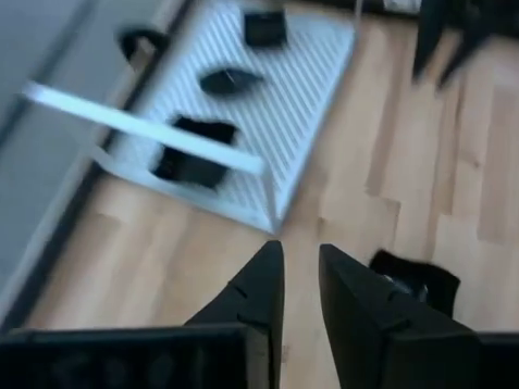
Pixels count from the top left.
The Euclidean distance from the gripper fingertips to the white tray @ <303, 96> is 39.0 centimeters.
